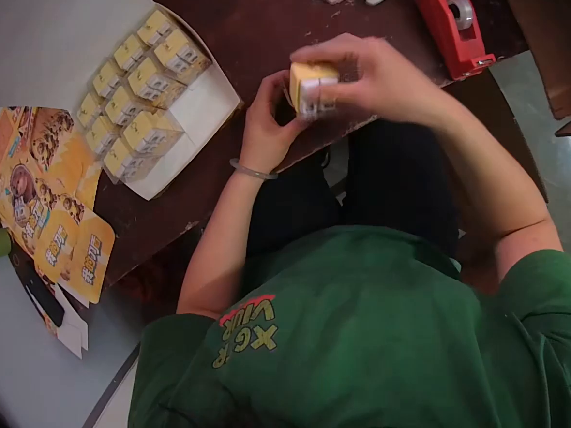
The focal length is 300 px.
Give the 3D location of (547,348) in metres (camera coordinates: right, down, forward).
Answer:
(0.187, 0.105, 0.138)

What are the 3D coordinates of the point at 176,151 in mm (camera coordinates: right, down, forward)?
(-171, -93, 430)

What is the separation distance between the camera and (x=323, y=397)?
18.0 cm

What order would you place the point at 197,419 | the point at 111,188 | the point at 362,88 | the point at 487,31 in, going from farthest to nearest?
1. the point at 111,188
2. the point at 487,31
3. the point at 362,88
4. the point at 197,419

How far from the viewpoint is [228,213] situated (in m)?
0.379

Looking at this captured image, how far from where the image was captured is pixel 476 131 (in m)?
0.229

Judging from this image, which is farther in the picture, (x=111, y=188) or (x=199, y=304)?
(x=111, y=188)

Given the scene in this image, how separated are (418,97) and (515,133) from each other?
1.681 ft

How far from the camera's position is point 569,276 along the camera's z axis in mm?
189

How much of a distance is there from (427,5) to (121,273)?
0.664 meters

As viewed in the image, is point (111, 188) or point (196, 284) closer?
point (196, 284)

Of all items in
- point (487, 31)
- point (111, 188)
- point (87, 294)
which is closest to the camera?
point (487, 31)

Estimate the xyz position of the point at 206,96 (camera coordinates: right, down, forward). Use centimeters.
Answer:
(-12.4, -17.1, 40.9)

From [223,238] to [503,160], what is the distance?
1.129 ft

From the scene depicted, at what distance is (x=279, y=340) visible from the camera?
0.737 feet

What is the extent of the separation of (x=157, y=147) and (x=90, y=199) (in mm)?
196

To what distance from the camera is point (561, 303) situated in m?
0.168

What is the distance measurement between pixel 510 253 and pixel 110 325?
103.0 centimetres

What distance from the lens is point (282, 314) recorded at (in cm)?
24.5

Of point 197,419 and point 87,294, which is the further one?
point 87,294

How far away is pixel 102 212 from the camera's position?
0.468 metres

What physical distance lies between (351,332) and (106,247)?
47.0 cm

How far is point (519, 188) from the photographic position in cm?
24.8
